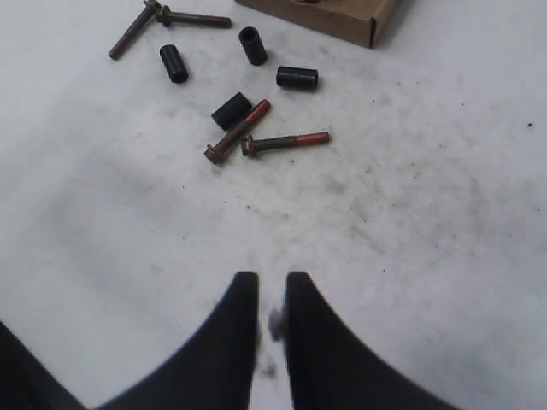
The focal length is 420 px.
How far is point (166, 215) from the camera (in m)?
0.360
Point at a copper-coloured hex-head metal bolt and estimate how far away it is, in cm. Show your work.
Position in the image: (215, 154)
Edge pixels: (209, 159), (263, 100)
Size in pixels = sqrt((263 - 209)**2 + (159 - 100)**2) = 80 px
Real size ~ 7.1 cm
Distance = focal length * real size / size in pixels = 420 * 7.1 / 80 = 37.3 cm
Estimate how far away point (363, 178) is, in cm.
33.5
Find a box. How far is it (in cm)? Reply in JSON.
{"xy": [357, 21], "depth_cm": 34.2}
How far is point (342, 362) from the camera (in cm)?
7.4
